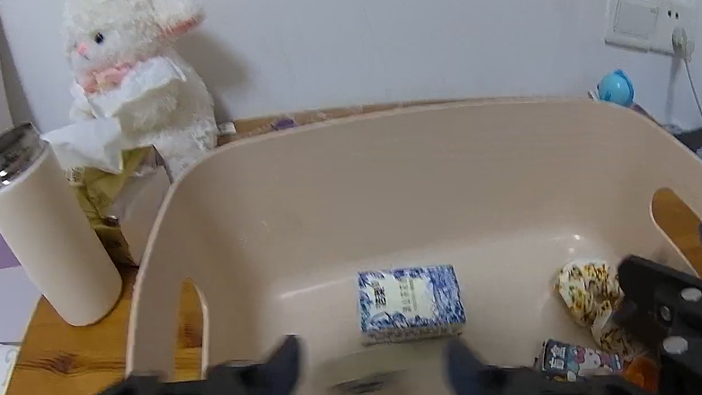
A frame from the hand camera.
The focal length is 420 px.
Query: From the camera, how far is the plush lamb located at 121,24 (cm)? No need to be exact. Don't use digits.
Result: thirty centimetres
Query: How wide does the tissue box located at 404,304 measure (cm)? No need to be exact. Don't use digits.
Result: six centimetres
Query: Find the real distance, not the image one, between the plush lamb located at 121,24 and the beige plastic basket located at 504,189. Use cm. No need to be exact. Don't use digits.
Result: thirty-six centimetres
